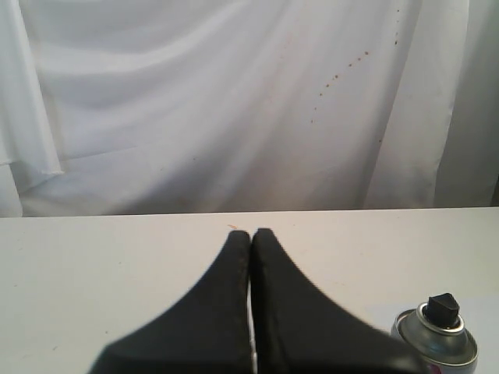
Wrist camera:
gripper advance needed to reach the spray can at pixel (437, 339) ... 163 millimetres.
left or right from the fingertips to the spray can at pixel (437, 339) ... Right.
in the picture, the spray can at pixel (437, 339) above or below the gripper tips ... Below.
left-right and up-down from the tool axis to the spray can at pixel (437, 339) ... Right by 162 millimetres / down by 185 millimetres.
